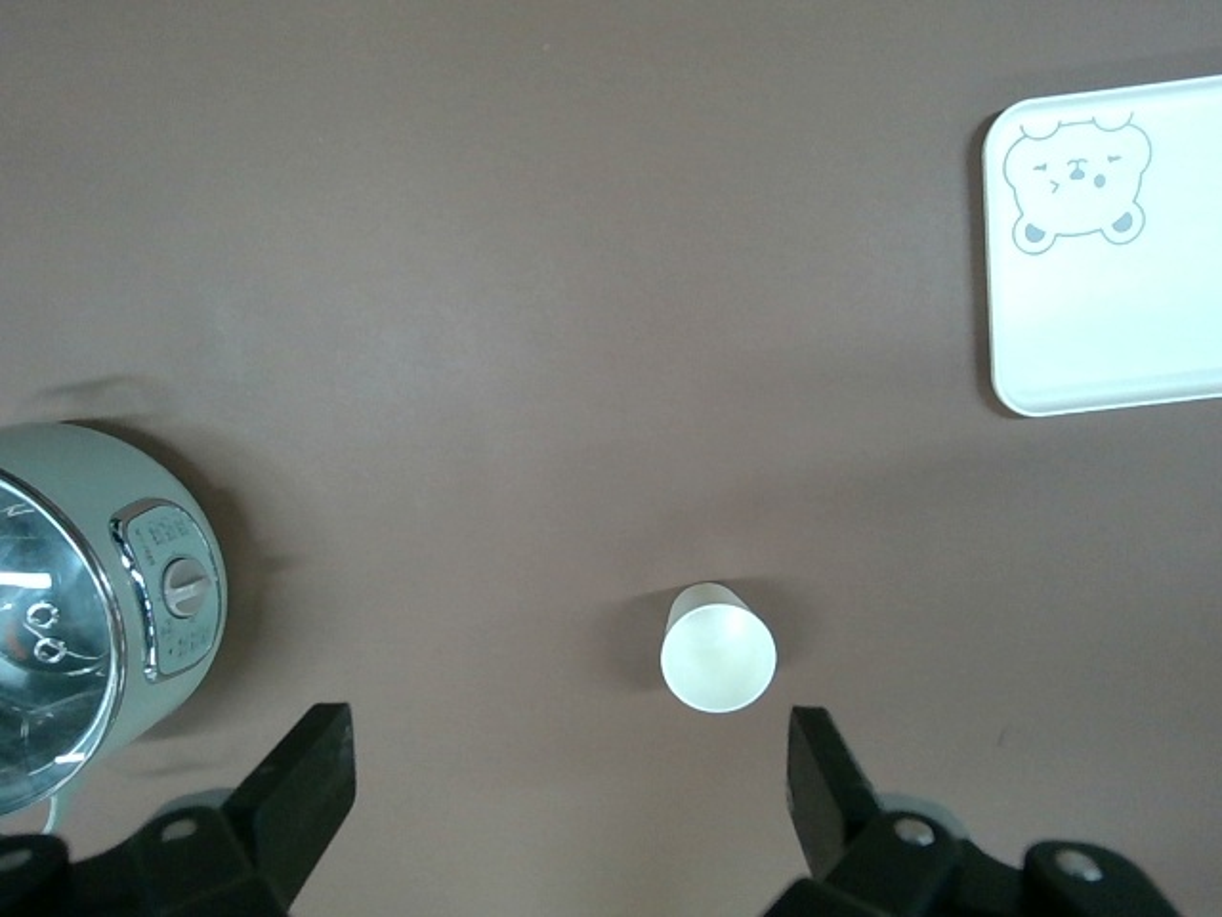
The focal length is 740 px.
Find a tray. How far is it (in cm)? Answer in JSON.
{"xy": [1100, 180], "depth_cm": 52.4}
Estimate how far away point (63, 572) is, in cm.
45.6
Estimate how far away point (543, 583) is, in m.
0.58
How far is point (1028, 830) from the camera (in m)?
0.60
